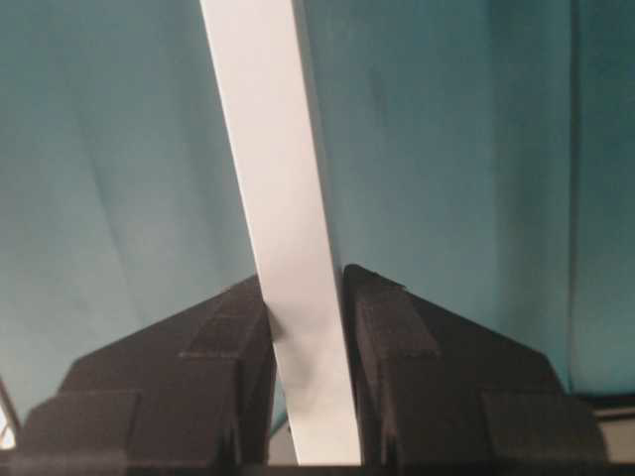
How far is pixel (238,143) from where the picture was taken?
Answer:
11.5 centimetres
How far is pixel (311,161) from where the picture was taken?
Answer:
11.5 centimetres
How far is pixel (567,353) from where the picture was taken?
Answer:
48.7 centimetres
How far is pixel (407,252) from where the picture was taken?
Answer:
46.1 centimetres
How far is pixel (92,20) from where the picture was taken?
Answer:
40.1 centimetres
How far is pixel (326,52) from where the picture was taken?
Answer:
40.6 centimetres
